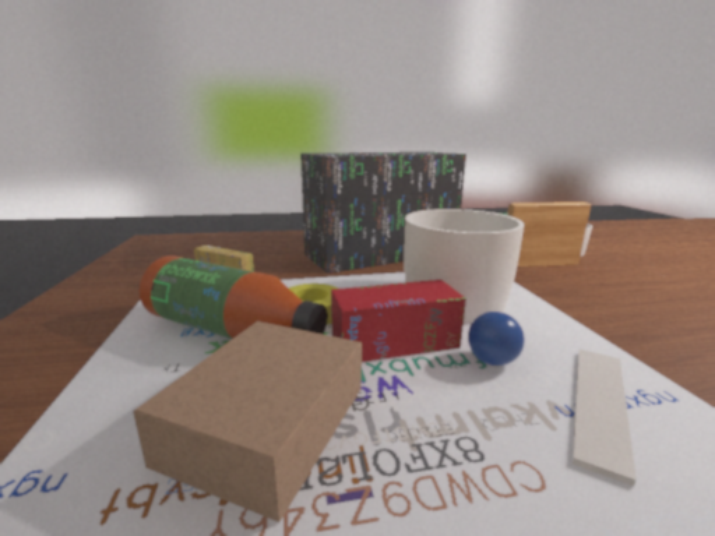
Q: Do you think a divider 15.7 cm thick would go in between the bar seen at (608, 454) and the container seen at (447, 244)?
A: no
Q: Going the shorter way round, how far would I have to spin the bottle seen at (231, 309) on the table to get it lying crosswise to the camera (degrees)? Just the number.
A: 26
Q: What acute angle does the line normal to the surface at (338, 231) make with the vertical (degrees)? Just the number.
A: 90
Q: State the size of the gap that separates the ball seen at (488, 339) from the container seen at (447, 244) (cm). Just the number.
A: 3.9
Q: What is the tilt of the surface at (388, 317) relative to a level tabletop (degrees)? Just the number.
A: 90
